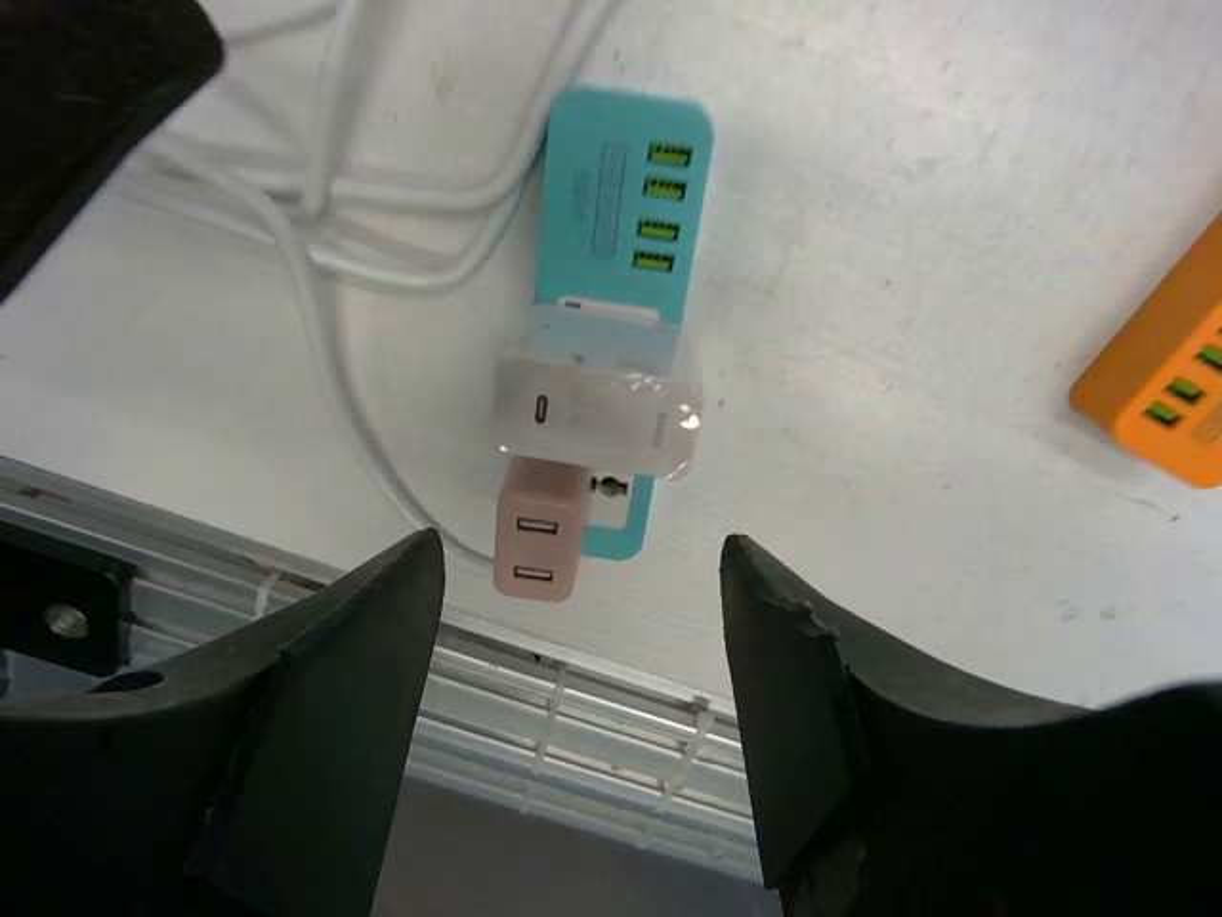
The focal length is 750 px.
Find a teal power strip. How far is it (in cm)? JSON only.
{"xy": [631, 163], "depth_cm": 22.1}
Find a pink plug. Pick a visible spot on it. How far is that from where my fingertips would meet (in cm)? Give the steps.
Where the fingertips would meet: pixel (579, 553), depth: about 14.9 cm
Pink plug: pixel (543, 545), depth: about 23.0 cm
Ahead = object depth - fingertip depth = 23.0 - 14.9 = 8.1 cm
Right of the fingertips: about -1.5 cm
Down from the fingertips: about 0.7 cm
Distance = sqrt(ahead^2 + right^2 + down^2) = sqrt(8.1^2 + (-1.5)^2 + 0.7^2) = 8.3 cm
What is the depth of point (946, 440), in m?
0.285
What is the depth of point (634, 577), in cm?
32.5
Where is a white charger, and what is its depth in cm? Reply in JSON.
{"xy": [594, 405], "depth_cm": 19.7}
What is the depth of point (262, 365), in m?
0.293
